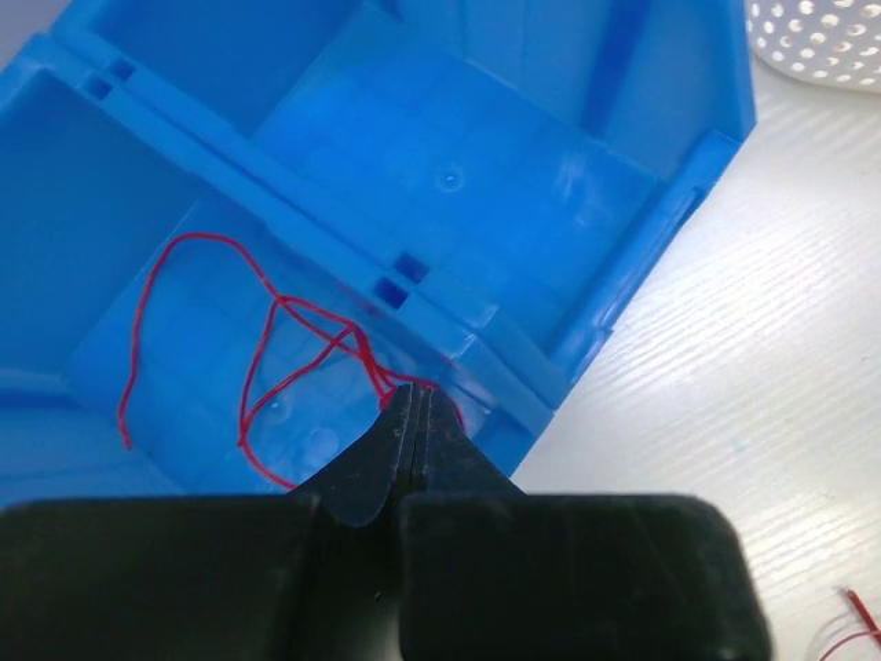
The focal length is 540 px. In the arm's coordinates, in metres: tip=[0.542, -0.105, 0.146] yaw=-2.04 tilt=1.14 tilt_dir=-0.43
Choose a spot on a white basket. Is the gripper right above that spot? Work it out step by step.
White basket: pixel (823, 42)
Going straight down, the gripper lands at: (459, 432)
Gap right in the image ≈ 0.176 m
Gap up in the image ≈ 0.171 m
Image right, in the arm's axes = (cos(yaw), sin(yaw)) = (cos(-2.04), sin(-2.04)) = (-0.452, -0.892)
Image up, in the arm's axes = (-sin(yaw), cos(yaw)) = (0.892, -0.452)
Move = gap right × image right + gap up × image up = 0.176 × (-0.452, -0.892) + 0.171 × (0.892, -0.452) = (0.073, -0.234) m
New position = tip + move = (0.542, -0.105) + (0.073, -0.234) = (0.615, -0.339) m
Length of the move = √(0.073² + (-0.234)²) = 0.245 m
Lined up (within 0.02 m)? 0.245 ≥ 0.02, so no
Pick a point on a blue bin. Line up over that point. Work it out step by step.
Blue bin: pixel (475, 171)
Going straight down, the gripper lands at: (459, 432)
Gap right in the image ≈ 0.012 m
Gap up in the image ≈ 0.138 m
Image right, in the arm's axes = (cos(yaw), sin(yaw)) = (cos(-2.04), sin(-2.04)) = (-0.452, -0.892)
Image up, in the arm's axes = (-sin(yaw), cos(yaw)) = (0.892, -0.452)
Move = gap right × image right + gap up × image up = 0.012 × (-0.452, -0.892) + 0.138 × (0.892, -0.452) = (0.118, -0.073) m
New position = tip + move = (0.542, -0.105) + (0.118, -0.073) = (0.660, -0.178) m
Length of the move = √(0.118² + (-0.073)²) = 0.139 m
Lined up before the move (within 0.02 m)? 0.139 ≥ 0.02, so no
